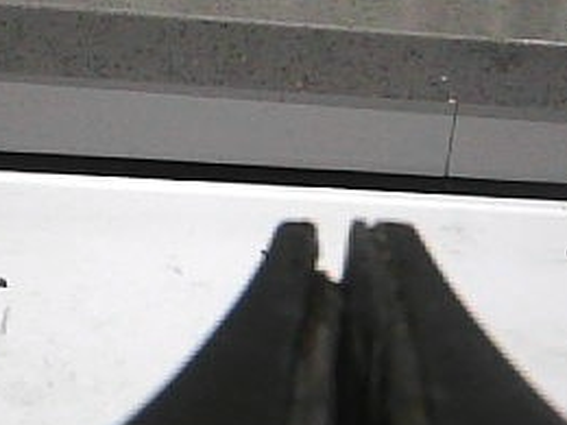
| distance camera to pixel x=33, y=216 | 21.9 in |
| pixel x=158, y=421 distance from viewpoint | 3.2 in |
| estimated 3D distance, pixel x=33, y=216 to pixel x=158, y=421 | 19.2 in |
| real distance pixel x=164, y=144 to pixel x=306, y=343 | 20.2 in |
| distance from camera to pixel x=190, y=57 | 22.4 in |
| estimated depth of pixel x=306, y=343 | 3.8 in |
